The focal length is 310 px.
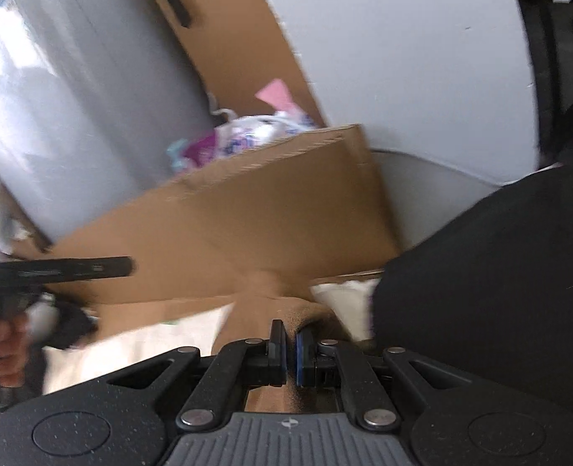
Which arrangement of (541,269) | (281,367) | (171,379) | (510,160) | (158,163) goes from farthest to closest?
(158,163), (510,160), (541,269), (281,367), (171,379)

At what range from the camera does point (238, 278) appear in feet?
1.653

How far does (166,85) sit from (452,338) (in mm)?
696

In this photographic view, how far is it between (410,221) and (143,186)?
0.457m

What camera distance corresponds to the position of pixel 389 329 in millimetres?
239

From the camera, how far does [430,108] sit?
11.50 inches

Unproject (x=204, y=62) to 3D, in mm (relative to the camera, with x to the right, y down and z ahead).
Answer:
(-182, -378, 599)

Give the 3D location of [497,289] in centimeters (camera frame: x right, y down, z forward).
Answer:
(17.5, 4.5, 21.0)

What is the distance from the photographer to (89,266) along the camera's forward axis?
23.0 cm

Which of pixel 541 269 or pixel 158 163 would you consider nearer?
pixel 541 269

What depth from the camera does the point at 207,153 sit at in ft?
1.474

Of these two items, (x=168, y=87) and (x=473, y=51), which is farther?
(x=168, y=87)

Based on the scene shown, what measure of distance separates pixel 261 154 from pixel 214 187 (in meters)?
0.069

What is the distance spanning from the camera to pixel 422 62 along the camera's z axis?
0.263m

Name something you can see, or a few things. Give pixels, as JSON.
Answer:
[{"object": "tan garment", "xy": [291, 305]}]

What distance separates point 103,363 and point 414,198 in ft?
2.095

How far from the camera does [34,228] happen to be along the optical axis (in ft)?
2.053

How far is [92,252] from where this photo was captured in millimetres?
582
